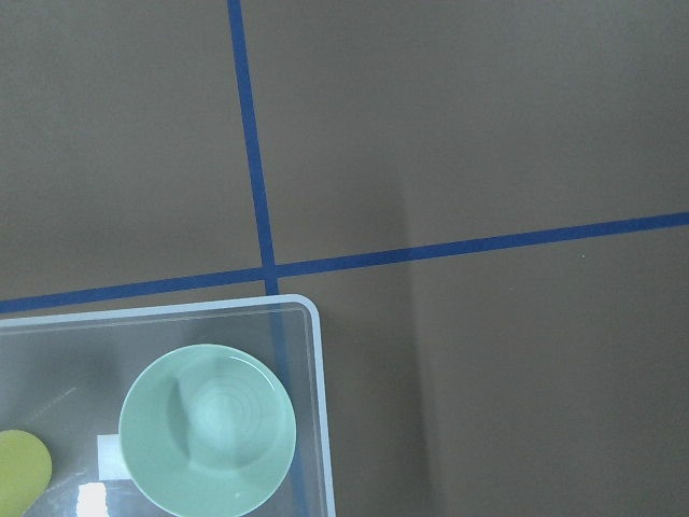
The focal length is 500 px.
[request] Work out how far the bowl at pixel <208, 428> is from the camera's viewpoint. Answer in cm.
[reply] 38.3
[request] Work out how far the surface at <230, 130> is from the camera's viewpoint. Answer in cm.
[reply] 38.8
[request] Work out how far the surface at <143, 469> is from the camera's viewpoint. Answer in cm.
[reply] 35.1
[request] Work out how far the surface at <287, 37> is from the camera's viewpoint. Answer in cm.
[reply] 38.9
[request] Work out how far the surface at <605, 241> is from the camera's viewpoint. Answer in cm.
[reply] 38.8
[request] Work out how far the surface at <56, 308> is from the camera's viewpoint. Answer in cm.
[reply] 38.5
